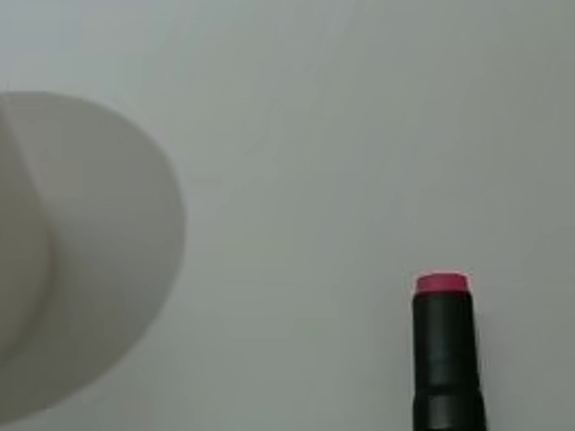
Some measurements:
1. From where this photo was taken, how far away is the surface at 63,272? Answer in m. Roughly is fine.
Close to 0.23 m.
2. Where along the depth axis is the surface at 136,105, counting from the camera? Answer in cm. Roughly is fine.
I'd estimate 25 cm.
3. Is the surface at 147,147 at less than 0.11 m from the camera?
No.
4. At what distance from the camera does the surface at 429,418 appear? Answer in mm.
Maybe 166 mm.
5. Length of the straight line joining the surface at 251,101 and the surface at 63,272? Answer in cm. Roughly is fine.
Roughly 7 cm.
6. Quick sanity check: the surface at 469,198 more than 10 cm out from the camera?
Yes.
